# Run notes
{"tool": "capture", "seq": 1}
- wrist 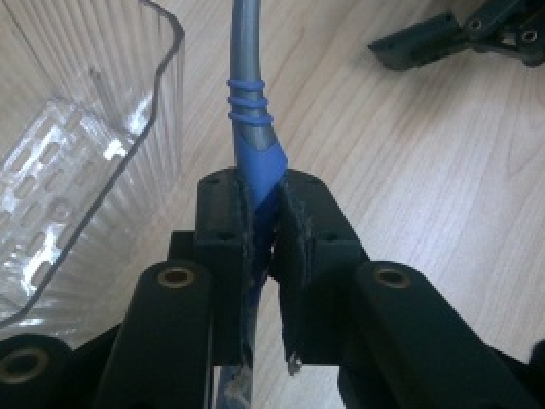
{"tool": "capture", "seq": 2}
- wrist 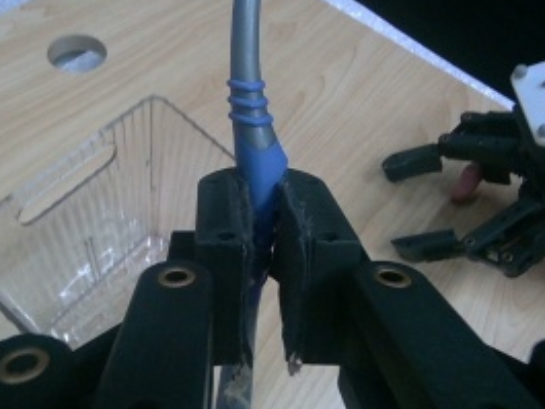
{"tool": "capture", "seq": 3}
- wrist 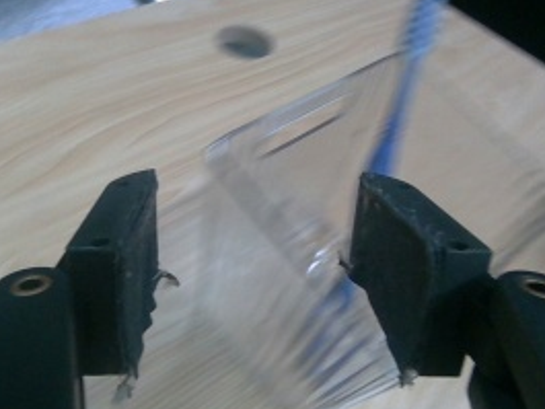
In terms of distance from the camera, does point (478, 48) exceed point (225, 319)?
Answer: yes
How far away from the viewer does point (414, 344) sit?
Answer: 85 millimeters
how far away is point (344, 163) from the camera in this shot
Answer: 239 millimeters
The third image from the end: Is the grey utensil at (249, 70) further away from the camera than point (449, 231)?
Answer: no
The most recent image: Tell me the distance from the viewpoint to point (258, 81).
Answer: 351 millimeters
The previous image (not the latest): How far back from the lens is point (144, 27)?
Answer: 396 millimeters
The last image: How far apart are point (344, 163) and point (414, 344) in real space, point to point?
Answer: 162 millimeters
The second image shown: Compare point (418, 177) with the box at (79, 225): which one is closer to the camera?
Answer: the box at (79, 225)
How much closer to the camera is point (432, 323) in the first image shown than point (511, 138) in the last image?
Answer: 315 millimeters
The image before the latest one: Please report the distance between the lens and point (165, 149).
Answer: 223 millimeters
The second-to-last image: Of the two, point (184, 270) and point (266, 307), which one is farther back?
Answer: point (266, 307)
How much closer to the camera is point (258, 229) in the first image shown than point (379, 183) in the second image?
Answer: 259 millimeters
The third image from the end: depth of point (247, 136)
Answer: 96 millimeters
